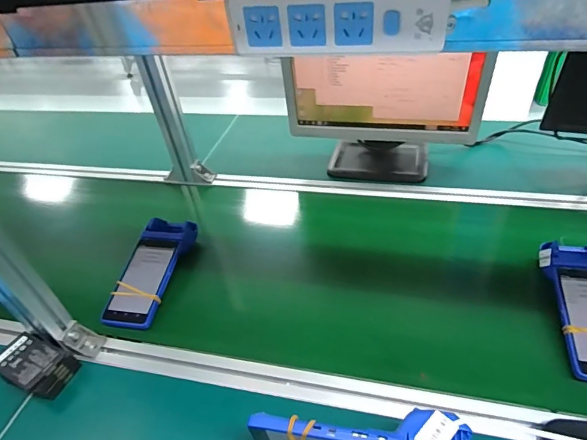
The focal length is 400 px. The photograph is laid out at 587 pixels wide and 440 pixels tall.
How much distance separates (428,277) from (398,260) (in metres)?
0.08

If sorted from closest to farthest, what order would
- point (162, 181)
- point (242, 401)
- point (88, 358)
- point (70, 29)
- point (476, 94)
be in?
point (242, 401) → point (88, 358) → point (476, 94) → point (162, 181) → point (70, 29)

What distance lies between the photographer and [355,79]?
78.4 centimetres

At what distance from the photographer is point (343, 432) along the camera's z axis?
387mm

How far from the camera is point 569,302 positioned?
0.53m

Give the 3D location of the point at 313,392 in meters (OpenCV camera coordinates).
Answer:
(0.027, 0.234, 0.525)

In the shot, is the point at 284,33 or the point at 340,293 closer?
the point at 284,33

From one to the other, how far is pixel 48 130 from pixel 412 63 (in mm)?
1191

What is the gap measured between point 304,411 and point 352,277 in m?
0.51

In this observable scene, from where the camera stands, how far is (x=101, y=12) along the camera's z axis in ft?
3.69

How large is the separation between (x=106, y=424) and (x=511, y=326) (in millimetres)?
574

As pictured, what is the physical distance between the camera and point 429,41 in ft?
1.20

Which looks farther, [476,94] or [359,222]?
[359,222]

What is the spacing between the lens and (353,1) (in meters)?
0.36

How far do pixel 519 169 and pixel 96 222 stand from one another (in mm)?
1058

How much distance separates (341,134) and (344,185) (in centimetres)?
10.8

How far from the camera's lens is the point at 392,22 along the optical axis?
36.4 cm

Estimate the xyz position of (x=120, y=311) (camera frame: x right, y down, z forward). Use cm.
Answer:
(-26.7, 14.4, 62.1)

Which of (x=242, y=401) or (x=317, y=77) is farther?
(x=317, y=77)

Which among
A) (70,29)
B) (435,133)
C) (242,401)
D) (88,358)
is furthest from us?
(70,29)

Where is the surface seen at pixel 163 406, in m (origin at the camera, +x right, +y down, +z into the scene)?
(-0.170, 0.245, 0.513)

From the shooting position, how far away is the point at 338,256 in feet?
3.24

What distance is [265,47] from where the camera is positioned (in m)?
0.41
